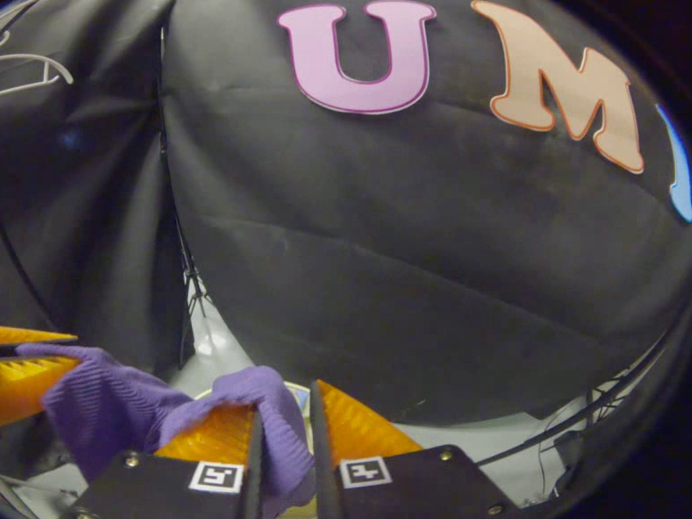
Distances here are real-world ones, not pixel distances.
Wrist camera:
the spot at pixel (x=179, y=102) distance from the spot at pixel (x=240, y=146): 240 millimeters
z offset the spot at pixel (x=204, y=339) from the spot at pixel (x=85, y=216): 490 millimeters
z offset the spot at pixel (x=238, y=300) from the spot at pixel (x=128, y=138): 298 millimeters
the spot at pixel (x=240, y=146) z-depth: 549 millimeters
